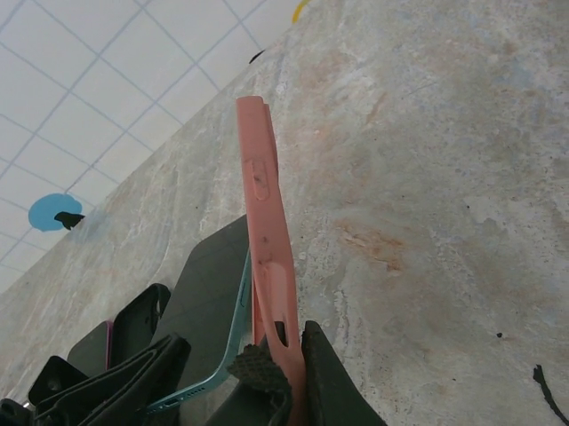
Q1. So which is further, the case at (265, 240) or the surface at (128, 220)?
[a] the case at (265, 240) [b] the surface at (128, 220)
A1. b

Q2. Which one is closer up, the surface at (128, 84) or the surface at (60, 216)?
[a] the surface at (60, 216) [b] the surface at (128, 84)
A2. b

Q3. Give the depth of the surface at (532, 108) relative to the camera.
[a] 15.6 inches [b] 1.6 inches [c] 3.4 inches [d] 7.3 inches
A3. d

Q4. Quick one: depth of the surface at (340, 106)?
[a] 2.2 inches [b] 11.0 inches [c] 6.4 inches [d] 3.8 inches
A4. b

Q5. Depth estimate for the surface at (0, 132), please.
[a] 49.1 inches [b] 16.6 inches [c] 28.5 inches
A5. b

